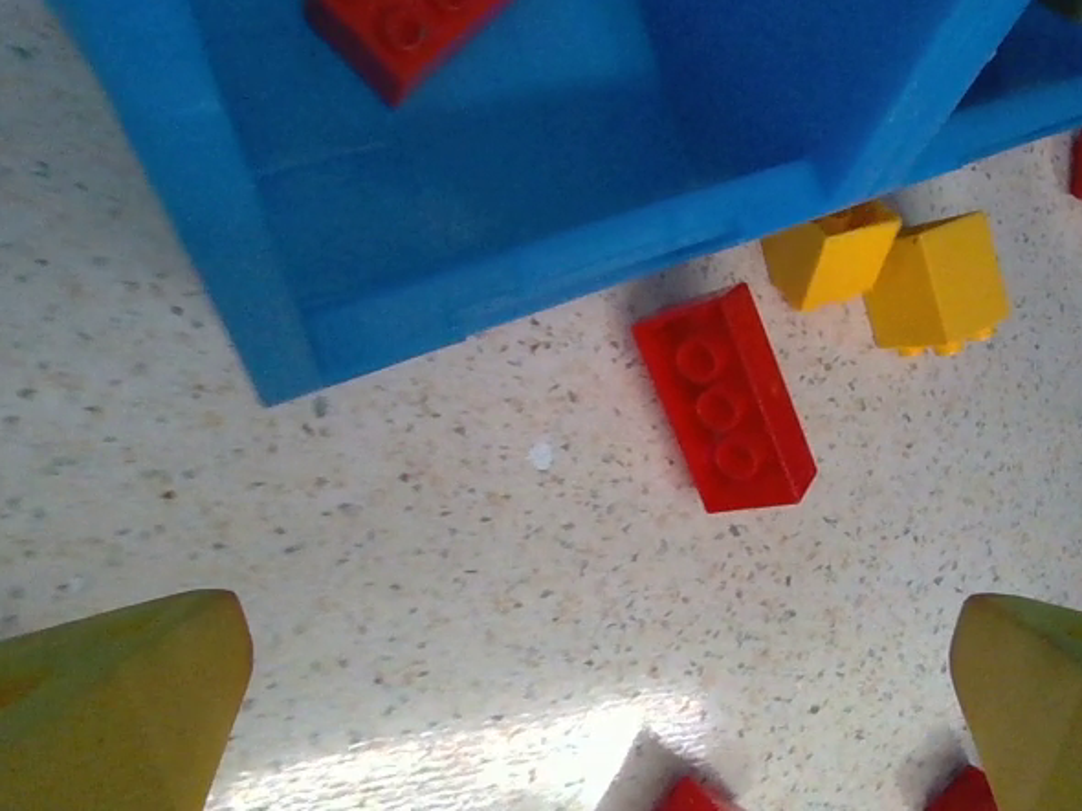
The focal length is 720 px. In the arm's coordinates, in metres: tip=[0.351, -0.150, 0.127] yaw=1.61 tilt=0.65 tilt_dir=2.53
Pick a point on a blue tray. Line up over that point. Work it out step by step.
Blue tray: pixel (690, 94)
Going straight down, the gripper lands at: (424, 504)
Gap right in the image: about 0.075 m
Gap up in the image: about 0.120 m
Image right, in the arm's axes = (cos(yaw), sin(yaw)) = (cos(1.61), sin(1.61)) = (-0.039, 0.999)
Image up, in the arm's axes = (-sin(yaw), cos(yaw)) = (-0.999, -0.039)
Move = gap right * image right + gap up * image up = 0.075 * (-0.039, 0.999) + 0.120 * (-0.999, -0.039) = (-0.123, 0.070) m
Goal = tip + move = (0.351, -0.150) + (-0.123, 0.070) = (0.228, -0.080) m
Length of the move = sqrt((-0.123)^2 + 0.070^2) = 0.142 m
Lined up before moving (within 0.02 m)? 0.142 >= 0.02, so no
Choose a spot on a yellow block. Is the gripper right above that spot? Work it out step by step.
Yellow block: pixel (829, 259)
Going straight down, the gripper lands at: (424, 504)
Gap right in the image: about 0.119 m
Gap up in the image: about 0.072 m
Image right, in the arm's axes = (cos(yaw), sin(yaw)) = (cos(1.61), sin(1.61)) = (-0.039, 0.999)
Image up, in the arm's axes = (-sin(yaw), cos(yaw)) = (-0.999, -0.039)
Move = gap right * image right + gap up * image up = 0.119 * (-0.039, 0.999) + 0.072 * (-0.999, -0.039) = (-0.077, 0.116) m
Goal = tip + move = (0.351, -0.150) + (-0.077, 0.116) = (0.274, -0.034) m
Length of the move = sqrt((-0.077)^2 + 0.116^2) = 0.139 m
Lined up (within 0.02 m)? 0.139 >= 0.02, so no
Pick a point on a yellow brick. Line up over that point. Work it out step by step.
Yellow brick: pixel (936, 298)
Going straight down, the gripper lands at: (424, 504)
Gap right in the image: about 0.158 m
Gap up in the image: about 0.061 m
Image right, in the arm's axes = (cos(yaw), sin(yaw)) = (cos(1.61), sin(1.61)) = (-0.039, 0.999)
Image up, in the arm's axes = (-sin(yaw), cos(yaw)) = (-0.999, -0.039)
Move = gap right * image right + gap up * image up = 0.158 * (-0.039, 0.999) + 0.061 * (-0.999, -0.039) = (-0.067, 0.155) m
Goal = tip + move = (0.351, -0.150) + (-0.067, 0.155) = (0.284, 0.005) m
Length of the move = sqrt((-0.067)^2 + 0.155^2) = 0.169 m
Lined up before moving (within 0.02 m)? 0.169 >= 0.02, so no
